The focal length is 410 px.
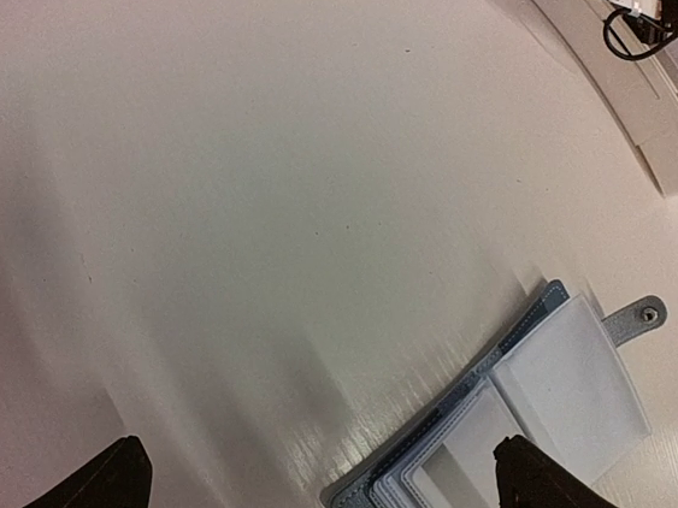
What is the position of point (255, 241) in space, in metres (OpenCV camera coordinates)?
(-0.032, -0.005, 0.158)

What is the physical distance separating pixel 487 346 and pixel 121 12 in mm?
251

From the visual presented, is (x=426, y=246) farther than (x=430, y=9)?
No

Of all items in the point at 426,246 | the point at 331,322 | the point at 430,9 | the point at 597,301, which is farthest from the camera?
the point at 430,9

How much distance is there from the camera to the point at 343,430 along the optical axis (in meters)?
0.146

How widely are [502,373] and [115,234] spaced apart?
6.84 inches

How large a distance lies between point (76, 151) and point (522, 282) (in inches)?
8.60

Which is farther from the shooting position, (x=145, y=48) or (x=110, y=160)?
(x=145, y=48)

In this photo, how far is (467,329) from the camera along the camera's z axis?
178 millimetres

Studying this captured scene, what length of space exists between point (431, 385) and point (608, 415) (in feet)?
0.368

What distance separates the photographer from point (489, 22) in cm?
27.5

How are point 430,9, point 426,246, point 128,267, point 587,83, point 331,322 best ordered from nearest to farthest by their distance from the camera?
1. point 128,267
2. point 331,322
3. point 426,246
4. point 430,9
5. point 587,83

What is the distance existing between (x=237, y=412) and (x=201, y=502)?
0.037 m

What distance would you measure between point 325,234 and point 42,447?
13.9 cm

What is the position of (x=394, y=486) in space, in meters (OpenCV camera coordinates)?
(0.022, 0.091, 0.143)

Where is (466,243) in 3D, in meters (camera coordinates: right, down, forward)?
(0.062, -0.005, 0.193)

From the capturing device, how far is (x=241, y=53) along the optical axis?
0.609 ft

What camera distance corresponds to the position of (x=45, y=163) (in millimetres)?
137

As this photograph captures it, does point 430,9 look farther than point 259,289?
Yes

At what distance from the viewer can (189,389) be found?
133mm

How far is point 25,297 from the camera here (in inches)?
4.75

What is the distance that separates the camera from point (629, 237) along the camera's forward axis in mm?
251

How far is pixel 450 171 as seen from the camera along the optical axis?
20.4 centimetres
